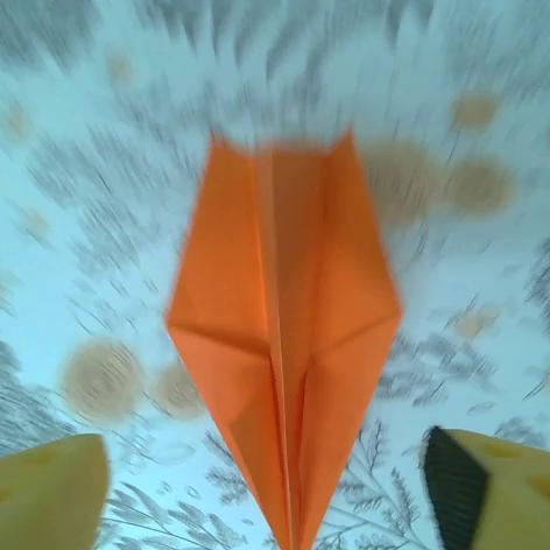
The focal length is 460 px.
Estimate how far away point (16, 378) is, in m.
0.228
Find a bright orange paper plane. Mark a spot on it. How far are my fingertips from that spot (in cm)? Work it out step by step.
Where the fingertips would meet: pixel (270, 452), depth ≈ 9.3 cm
Bright orange paper plane: pixel (286, 314), depth ≈ 20.0 cm
Ahead = object depth - fingertip depth = 20.0 - 9.3 = 10.7 cm
Right of the fingertips ≈ 0.8 cm
Down from the fingertips ≈ -2.0 cm
Straight-line distance = √(ahead² + right² + down²) = √(10.7² + 0.8² + (-2.0)²) = 10.9 cm
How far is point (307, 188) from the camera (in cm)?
20.7
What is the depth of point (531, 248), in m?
0.217
